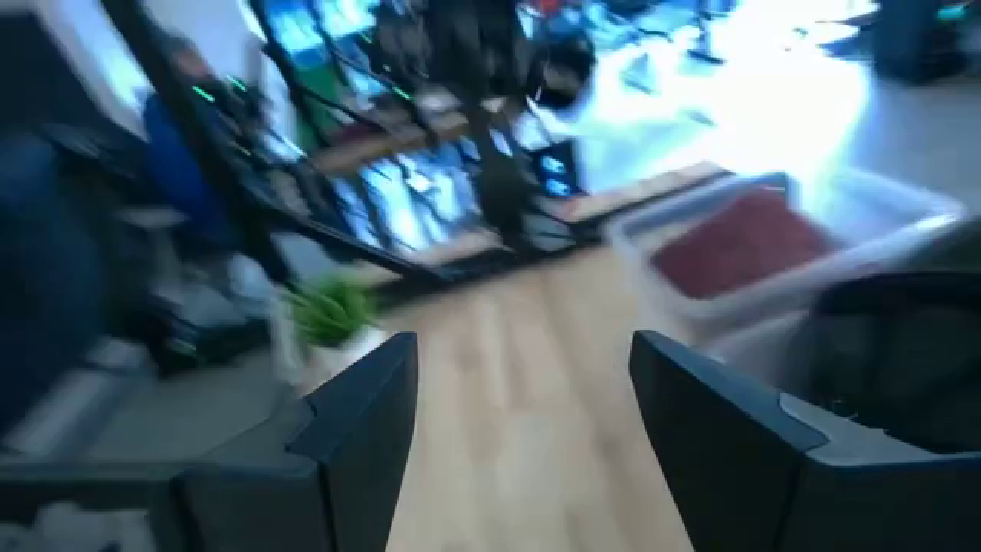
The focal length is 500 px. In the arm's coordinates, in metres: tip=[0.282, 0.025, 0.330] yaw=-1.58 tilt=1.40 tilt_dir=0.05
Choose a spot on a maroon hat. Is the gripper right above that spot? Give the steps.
Maroon hat: pixel (736, 244)
Where the gripper would land: below the picture
Error right in the picture ≈ 0.149 m
Error up in the picture ≈ 0.293 m
Picture right, in the arm's axes = (cos(yaw), sin(yaw)) = (cos(-1.58), sin(-1.58)) = (-0.009, -1.000)
Picture up, in the arm's axes = (-sin(yaw), cos(yaw)) = (1.000, -0.009)
Move = error right × picture right + error up × picture up = 0.149 × (-0.009, -1.000) + 0.293 × (1.000, -0.009) = (0.292, -0.152) m
New position = tip + move = (0.282, 0.025) + (0.292, -0.152) = (0.574, -0.127) m
Distance to move = √(0.292² + (-0.152)²) = 0.329 m
Lined up (within 0.02 m)? 0.329 ≥ 0.02, so no
